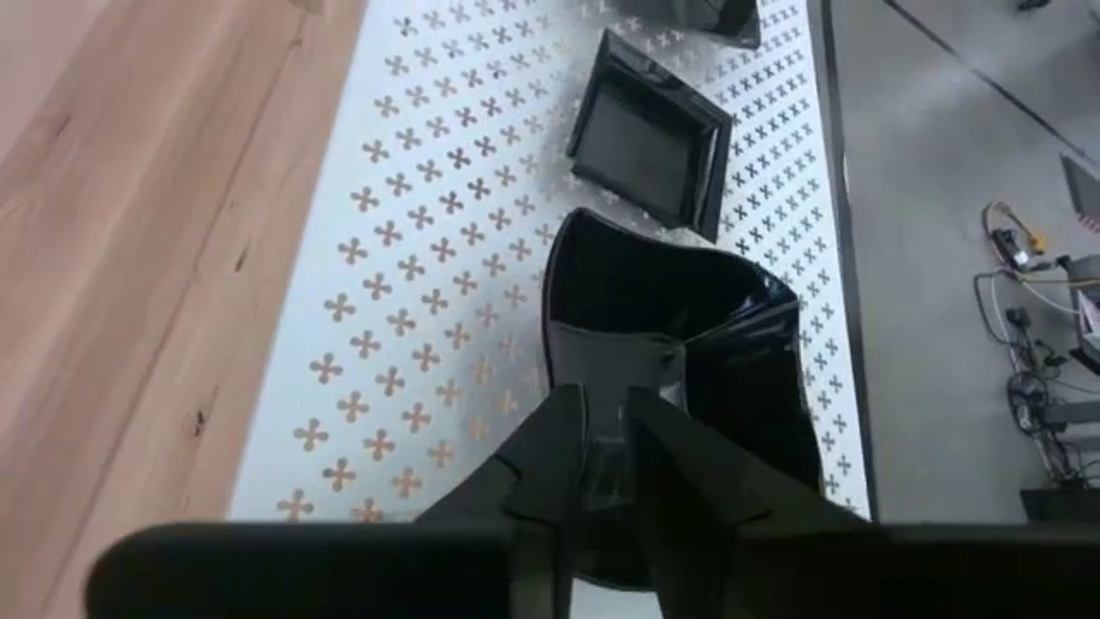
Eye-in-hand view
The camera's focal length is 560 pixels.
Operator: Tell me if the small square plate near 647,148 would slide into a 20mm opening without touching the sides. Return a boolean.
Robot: False
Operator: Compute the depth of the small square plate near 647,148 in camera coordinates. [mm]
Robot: Somewhere near 206mm.
